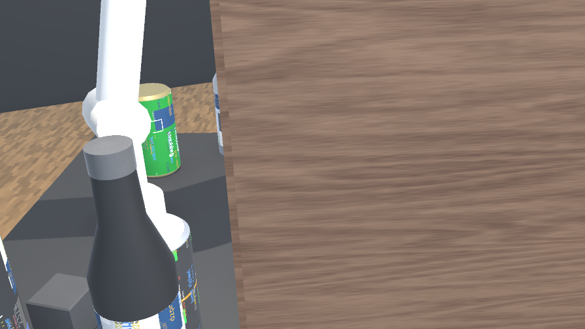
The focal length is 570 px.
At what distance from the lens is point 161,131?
0.787 meters

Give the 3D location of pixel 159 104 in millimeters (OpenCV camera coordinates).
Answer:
(-179, -82, 771)

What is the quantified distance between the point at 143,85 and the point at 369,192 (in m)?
0.628

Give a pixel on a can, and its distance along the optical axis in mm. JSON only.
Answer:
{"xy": [161, 131], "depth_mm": 787}

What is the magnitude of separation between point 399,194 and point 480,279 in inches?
2.51

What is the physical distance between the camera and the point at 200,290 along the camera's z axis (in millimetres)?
588

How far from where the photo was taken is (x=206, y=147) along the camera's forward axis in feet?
2.963

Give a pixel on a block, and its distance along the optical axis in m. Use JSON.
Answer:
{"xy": [63, 304], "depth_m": 0.505}

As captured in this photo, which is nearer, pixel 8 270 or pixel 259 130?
pixel 259 130

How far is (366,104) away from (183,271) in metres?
0.289

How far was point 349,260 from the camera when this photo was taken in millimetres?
256

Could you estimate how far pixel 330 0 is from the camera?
0.204m

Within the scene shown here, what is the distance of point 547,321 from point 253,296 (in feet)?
0.481

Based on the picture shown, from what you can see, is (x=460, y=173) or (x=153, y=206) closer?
(x=460, y=173)

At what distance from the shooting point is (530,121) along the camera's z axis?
0.763 ft

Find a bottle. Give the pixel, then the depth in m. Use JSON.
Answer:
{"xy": [127, 246], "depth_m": 0.367}

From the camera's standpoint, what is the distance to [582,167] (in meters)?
0.245

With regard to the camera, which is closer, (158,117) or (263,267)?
(263,267)

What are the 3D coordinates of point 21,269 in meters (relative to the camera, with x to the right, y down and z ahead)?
(-0.298, 0.115, 0.629)

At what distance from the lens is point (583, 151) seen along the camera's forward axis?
24.1cm
